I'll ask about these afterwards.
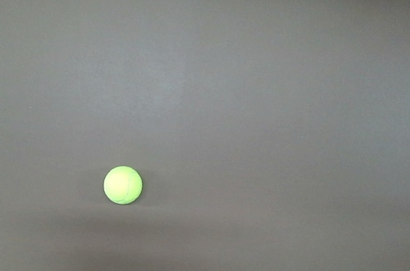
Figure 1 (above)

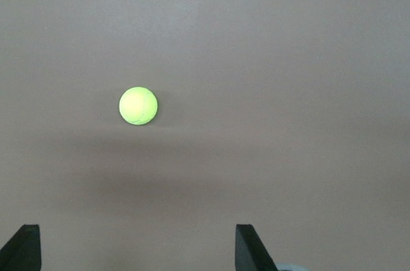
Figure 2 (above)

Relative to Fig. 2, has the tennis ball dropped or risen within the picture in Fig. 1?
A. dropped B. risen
A.
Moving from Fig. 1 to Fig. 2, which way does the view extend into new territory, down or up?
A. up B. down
B.
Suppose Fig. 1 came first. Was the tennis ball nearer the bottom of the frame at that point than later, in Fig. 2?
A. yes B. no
A.
